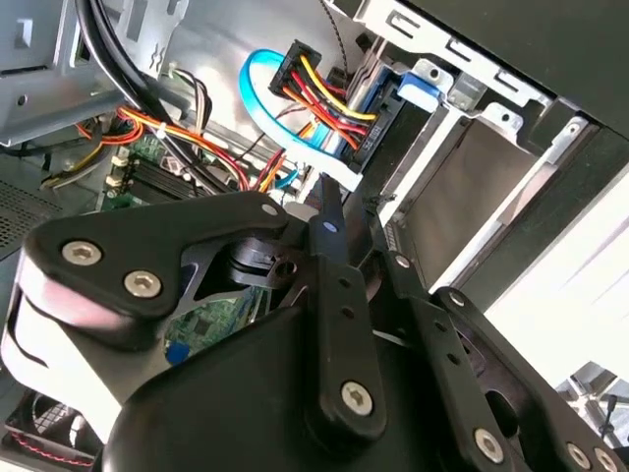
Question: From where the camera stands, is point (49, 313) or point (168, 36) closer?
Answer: point (49, 313)

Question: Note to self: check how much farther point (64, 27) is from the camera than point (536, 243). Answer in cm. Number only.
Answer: 2.9

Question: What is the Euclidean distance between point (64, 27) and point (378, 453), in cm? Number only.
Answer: 24.2

